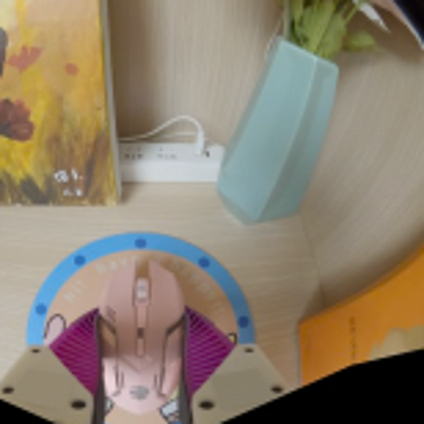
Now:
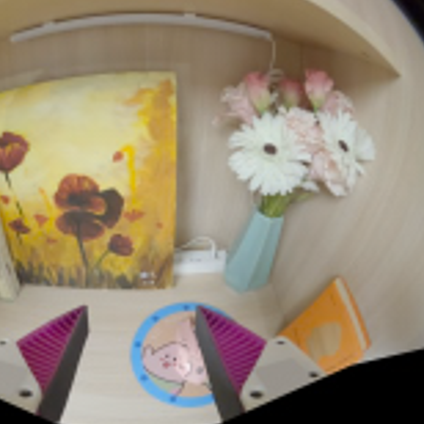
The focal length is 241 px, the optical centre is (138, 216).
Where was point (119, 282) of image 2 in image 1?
[27, 191]
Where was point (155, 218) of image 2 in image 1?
[62, 57]
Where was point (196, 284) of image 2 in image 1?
[167, 202]
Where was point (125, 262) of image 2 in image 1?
[26, 153]
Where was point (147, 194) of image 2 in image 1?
[43, 14]
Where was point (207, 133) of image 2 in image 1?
out of view
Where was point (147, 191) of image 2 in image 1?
[44, 10]
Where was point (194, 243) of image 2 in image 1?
[165, 130]
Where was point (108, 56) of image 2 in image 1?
out of view
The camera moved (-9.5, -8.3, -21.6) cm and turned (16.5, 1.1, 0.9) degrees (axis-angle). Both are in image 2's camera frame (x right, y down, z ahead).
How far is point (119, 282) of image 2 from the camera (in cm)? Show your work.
Same point in image 1: (27, 191)
Lens distortion: too large to triangulate
Depth by eye ≈ 46.9 cm
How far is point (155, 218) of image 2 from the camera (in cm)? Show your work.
Same point in image 1: (62, 57)
Lens distortion: too large to triangulate
Depth by eye ≈ 40.3 cm
